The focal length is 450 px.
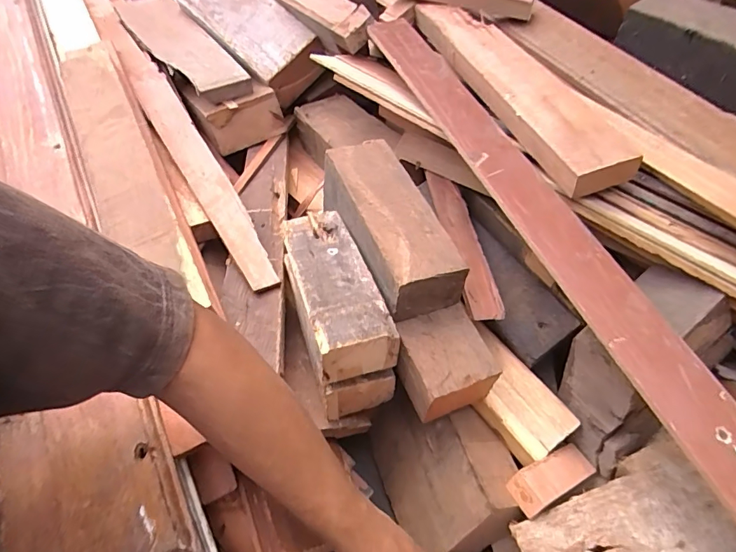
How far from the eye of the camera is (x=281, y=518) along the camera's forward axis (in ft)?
1.254

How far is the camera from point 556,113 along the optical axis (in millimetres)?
490

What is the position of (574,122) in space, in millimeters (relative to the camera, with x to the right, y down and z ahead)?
(220, -163, 469)

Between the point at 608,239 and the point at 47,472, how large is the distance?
1.802ft

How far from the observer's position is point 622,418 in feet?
1.408

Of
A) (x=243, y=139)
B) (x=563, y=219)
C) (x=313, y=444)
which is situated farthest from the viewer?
(x=243, y=139)

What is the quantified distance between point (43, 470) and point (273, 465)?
0.208 m

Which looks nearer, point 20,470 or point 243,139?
point 20,470

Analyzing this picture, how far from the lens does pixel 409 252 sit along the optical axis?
0.441m

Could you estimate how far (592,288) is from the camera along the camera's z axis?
1.285ft

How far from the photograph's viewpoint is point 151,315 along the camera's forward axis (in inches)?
9.84

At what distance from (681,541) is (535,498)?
11.6cm

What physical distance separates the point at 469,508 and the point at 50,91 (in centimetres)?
75.7

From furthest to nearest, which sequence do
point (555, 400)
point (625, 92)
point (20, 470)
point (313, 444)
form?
point (625, 92) → point (555, 400) → point (20, 470) → point (313, 444)

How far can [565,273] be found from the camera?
0.409m

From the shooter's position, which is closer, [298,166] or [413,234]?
[413,234]

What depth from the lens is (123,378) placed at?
261 mm

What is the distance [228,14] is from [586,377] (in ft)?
2.647

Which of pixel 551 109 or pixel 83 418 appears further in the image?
pixel 551 109

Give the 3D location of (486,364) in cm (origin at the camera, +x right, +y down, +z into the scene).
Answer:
(11.6, 8.6, 43.0)

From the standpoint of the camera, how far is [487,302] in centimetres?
47.9

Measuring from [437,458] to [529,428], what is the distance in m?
0.100

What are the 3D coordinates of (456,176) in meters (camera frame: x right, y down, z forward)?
(0.115, -0.128, 0.574)
